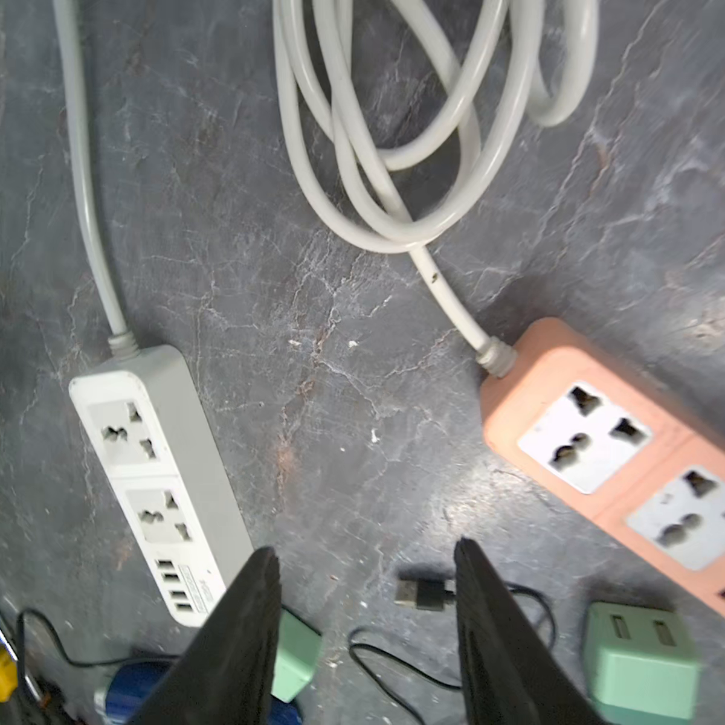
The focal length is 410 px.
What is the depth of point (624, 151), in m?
0.145
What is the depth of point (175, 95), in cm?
17.6
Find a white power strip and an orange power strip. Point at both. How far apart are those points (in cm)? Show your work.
White power strip: pixel (138, 403), depth ~ 20.2 cm
Orange power strip: pixel (580, 424), depth ~ 14.9 cm
Difference across the image ~ 19.2 cm
Depth difference = 20.2 - 14.9 = 5.3 cm
Total distance = sqrt(difference across the image**2 + depth difference**2) = sqrt(19.2**2 + 5.3**2) = 19.9 cm
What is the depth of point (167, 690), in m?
0.061
